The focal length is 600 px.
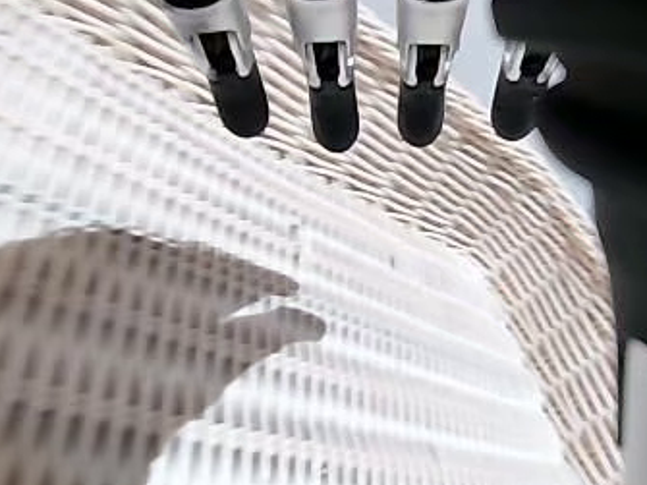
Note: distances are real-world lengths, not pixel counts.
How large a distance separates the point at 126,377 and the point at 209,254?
5.4 centimetres

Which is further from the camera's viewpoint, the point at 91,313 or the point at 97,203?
the point at 97,203

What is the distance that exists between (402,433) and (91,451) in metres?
0.10

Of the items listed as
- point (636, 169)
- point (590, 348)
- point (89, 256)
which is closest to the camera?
point (636, 169)

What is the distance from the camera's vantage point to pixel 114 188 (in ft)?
0.56

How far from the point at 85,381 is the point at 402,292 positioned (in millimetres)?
144

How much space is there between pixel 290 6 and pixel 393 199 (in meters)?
0.17

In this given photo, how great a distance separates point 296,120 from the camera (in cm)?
25.0

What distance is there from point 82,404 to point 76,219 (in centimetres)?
5.2

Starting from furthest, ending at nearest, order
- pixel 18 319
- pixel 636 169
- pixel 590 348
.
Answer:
pixel 590 348 → pixel 18 319 → pixel 636 169

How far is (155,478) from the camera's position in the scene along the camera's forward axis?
0.402ft

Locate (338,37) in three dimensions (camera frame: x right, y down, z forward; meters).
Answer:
(0.003, -0.042, 0.131)

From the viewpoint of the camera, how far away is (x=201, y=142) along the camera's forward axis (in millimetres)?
216

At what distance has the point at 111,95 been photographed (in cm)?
19.6

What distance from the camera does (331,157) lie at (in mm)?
262

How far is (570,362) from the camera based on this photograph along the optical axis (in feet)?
0.89

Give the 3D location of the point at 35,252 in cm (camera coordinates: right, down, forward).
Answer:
(-6.5, 0.3, 14.0)

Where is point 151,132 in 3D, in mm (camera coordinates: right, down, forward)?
(-54, -34, 199)

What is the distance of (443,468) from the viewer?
0.19 metres

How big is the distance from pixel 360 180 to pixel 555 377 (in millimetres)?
127

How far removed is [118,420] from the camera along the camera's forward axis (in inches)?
4.94

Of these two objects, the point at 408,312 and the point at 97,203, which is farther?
the point at 408,312
